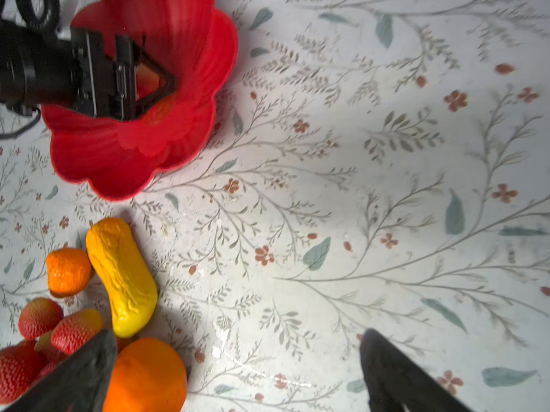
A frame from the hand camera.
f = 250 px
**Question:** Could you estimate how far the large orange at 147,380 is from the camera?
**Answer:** 7.4 inches

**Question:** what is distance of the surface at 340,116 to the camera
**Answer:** 9.7 inches

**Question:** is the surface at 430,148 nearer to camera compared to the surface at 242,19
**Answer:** yes

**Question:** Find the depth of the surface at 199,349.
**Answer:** 9.5 inches

